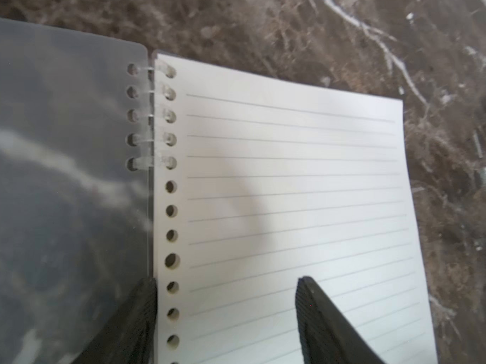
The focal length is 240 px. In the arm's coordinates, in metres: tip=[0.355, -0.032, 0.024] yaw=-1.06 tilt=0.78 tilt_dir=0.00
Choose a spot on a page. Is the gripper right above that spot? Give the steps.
Page: at (282, 190)
Going straight down, the gripper lands at: (212, 280)
Gap right in the picture ≈ 0.041 m
Gap up in the picture ≈ 0.038 m
Picture right, in the arm's axes = (cos(yaw), sin(yaw)) = (cos(-1.06), sin(-1.06)) = (0.489, -0.872)
Picture up, in the arm's axes = (-sin(yaw), cos(yaw)) = (0.872, 0.489)
Move = gap right × picture right + gap up × picture up = 0.041 × (0.489, -0.872) + 0.038 × (0.872, 0.489) = (0.053, -0.017) m
Target = tip + move = (0.355, -0.032) + (0.053, -0.017) = (0.408, -0.049) m
Distance to move = √(0.053² + (-0.017)²) = 0.056 m
Lined up (within 0.02 m)? 0.056 ≥ 0.02, so no
